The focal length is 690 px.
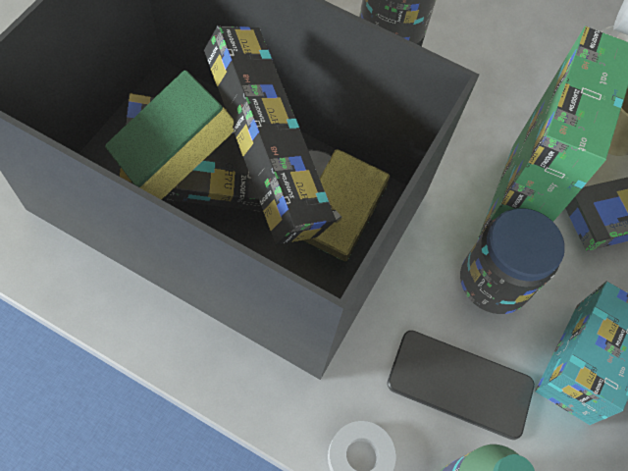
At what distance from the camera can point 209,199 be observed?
715 millimetres

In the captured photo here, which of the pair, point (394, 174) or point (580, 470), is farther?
point (394, 174)

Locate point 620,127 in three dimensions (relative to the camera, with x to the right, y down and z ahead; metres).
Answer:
(0.360, -0.127, 0.807)

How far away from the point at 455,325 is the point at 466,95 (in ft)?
0.86

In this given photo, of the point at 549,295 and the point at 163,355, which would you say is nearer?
the point at 163,355

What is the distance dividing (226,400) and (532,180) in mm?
374

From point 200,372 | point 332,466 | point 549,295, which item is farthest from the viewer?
point 549,295

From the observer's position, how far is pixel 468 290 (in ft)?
2.46

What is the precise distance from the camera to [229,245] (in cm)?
53.2

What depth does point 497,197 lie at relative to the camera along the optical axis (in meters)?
0.78

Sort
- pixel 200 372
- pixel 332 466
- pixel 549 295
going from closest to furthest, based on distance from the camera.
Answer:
pixel 332 466, pixel 200 372, pixel 549 295

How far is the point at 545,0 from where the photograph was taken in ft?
3.18

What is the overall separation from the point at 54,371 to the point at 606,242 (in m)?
1.19

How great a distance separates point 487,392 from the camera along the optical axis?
0.71 m

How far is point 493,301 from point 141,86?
49.2 centimetres

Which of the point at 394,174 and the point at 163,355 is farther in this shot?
the point at 394,174

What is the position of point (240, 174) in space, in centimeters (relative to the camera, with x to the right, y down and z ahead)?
(-7.6, -6.3, 71.1)

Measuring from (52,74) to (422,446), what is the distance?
20.70 inches

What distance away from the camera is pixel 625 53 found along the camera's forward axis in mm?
654

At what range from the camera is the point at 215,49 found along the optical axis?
645mm

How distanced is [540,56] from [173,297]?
0.58 meters

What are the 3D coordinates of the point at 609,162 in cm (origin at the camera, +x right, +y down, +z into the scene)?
(36.8, -9.1, 85.7)

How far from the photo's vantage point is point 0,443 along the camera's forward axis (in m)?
1.44
